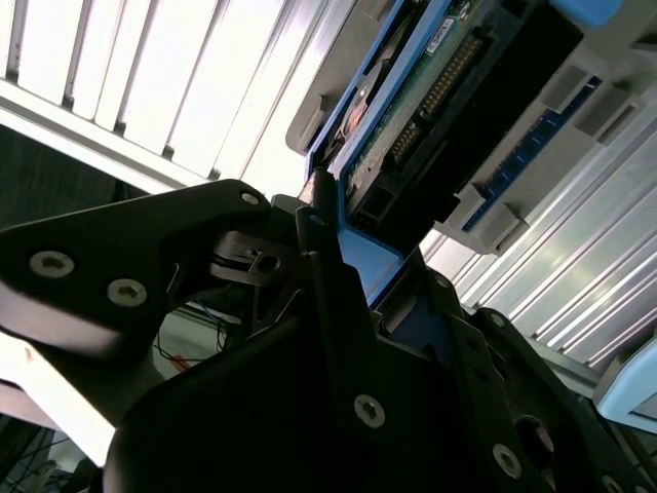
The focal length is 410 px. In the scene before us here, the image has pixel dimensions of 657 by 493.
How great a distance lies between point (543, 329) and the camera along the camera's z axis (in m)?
0.418

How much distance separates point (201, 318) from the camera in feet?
4.332

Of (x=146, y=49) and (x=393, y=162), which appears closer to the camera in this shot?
(x=393, y=162)

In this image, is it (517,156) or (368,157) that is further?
(517,156)

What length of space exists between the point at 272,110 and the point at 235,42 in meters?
0.052

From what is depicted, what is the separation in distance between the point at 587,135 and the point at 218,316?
1.108 metres

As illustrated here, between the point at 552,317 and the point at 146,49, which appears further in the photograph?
the point at 552,317

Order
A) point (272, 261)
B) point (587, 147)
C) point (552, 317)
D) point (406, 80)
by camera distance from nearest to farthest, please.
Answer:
point (272, 261)
point (406, 80)
point (587, 147)
point (552, 317)

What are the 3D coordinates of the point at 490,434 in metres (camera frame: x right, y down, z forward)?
(0.029, 0.034, 0.072)

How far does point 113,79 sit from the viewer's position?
0.970 ft

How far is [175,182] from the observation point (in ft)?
1.110

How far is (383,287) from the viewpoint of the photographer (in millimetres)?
134

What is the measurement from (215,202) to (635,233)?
1.299 ft

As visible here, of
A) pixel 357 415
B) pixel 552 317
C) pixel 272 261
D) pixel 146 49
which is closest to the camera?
pixel 357 415

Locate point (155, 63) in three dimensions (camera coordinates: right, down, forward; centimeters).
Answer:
(-12.3, -13.0, 28.9)

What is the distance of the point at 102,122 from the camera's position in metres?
0.312

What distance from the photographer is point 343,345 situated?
0.243 feet

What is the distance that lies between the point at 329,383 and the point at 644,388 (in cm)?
47.7

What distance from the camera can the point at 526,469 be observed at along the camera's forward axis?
6.9cm

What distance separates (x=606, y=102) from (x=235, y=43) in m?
0.263

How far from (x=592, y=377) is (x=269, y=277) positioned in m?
0.488

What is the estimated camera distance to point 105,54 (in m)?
0.287

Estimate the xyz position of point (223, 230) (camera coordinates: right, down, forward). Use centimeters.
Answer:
(-2.5, -0.3, 9.8)
